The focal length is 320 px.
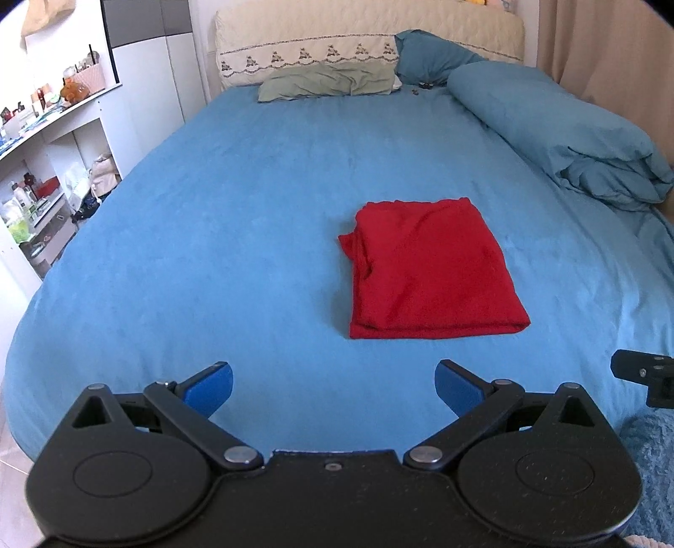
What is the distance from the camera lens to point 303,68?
1.219 meters

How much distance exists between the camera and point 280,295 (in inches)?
16.52

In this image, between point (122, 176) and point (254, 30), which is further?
point (254, 30)

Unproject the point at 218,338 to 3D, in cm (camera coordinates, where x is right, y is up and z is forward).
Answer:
(-14.6, -5.7, 37.8)

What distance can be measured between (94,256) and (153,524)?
683 millimetres

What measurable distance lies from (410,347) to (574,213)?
0.518 m

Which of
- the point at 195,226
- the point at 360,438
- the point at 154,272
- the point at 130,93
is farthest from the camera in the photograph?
the point at 130,93

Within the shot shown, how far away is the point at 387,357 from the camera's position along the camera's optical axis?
0.343m

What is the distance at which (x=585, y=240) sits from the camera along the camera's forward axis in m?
0.461

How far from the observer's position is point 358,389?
1.049 ft

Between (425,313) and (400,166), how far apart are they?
450 millimetres

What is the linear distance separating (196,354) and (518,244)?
0.522m

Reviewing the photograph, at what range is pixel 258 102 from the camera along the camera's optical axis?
1.188 m

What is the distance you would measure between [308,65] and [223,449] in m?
1.668

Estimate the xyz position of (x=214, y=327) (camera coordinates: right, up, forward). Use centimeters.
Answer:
(-15.7, -4.4, 39.1)

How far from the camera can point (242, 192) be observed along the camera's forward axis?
0.627 m

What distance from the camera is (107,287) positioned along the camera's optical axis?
45.1 cm

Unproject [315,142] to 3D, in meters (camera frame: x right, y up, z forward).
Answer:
(-0.048, 0.418, 0.793)

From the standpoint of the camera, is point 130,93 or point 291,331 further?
point 130,93

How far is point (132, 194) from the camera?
678 mm

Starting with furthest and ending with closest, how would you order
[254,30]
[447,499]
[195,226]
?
1. [254,30]
2. [195,226]
3. [447,499]

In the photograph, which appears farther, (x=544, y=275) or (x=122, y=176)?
(x=122, y=176)

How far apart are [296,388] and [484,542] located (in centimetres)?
30.1
